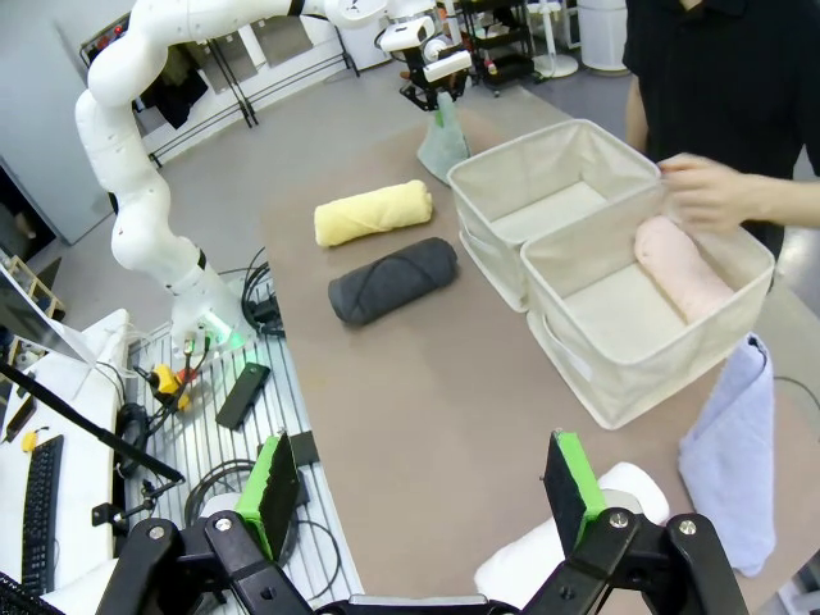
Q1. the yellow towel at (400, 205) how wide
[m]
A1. Approximately 0.076 metres.

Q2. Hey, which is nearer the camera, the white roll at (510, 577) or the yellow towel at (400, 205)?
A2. The closer one is the white roll.

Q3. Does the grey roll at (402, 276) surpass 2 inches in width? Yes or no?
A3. Yes.

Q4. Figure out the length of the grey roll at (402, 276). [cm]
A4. Around 20.8 centimetres long.

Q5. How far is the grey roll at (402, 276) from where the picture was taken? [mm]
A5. 713 millimetres, roughly.

